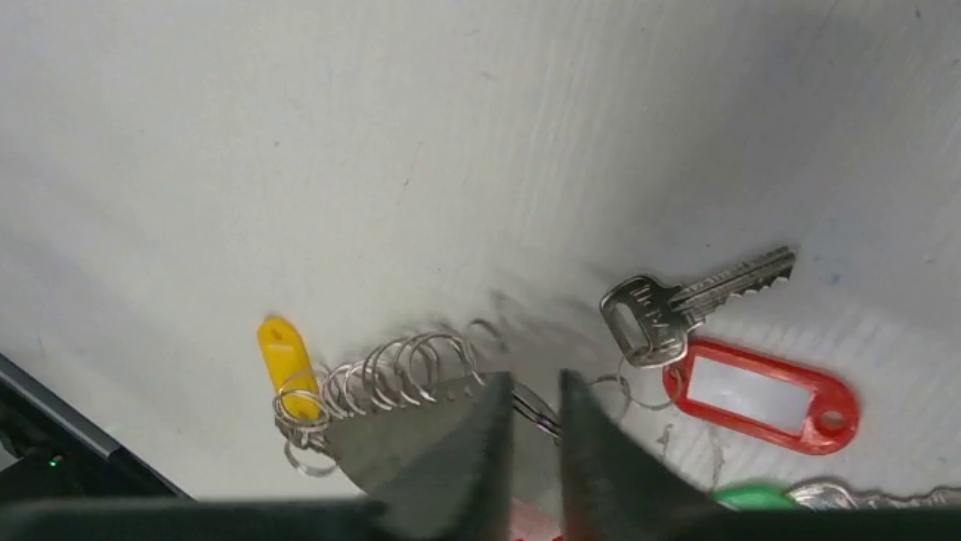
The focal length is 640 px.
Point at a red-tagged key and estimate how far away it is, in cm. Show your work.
Pixel: (773, 399)
Edge pixels: (671, 365), (857, 427)
Size in pixels = sqrt((857 - 671)^2 + (427 - 365)^2) = 196 px
True size ≈ 4.8 cm
Depth = focal length * true size / size in pixels = 640 * 4.8 / 196 = 15.7 cm
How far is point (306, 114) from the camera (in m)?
0.195
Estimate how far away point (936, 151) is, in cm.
12.2
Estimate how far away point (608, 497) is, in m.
0.076
